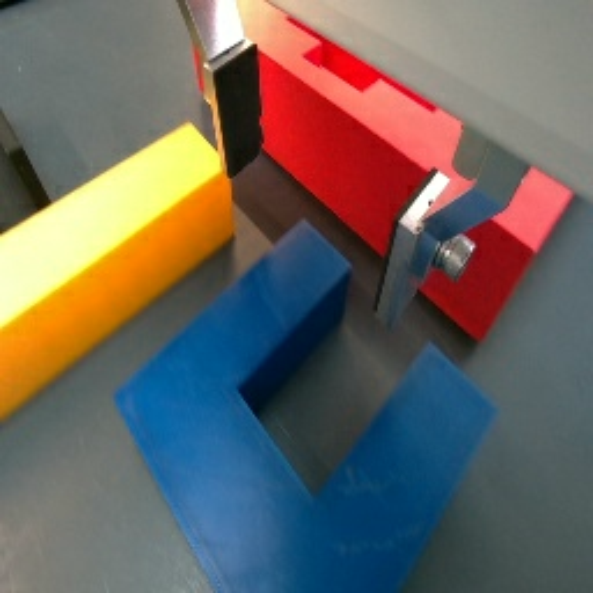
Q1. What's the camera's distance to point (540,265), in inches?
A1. about 7.8 in

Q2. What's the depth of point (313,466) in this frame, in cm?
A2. about 15.0 cm

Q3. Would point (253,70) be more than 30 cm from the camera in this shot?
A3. no

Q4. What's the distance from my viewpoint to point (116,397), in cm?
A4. about 13.1 cm

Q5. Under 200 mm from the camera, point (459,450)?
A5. yes

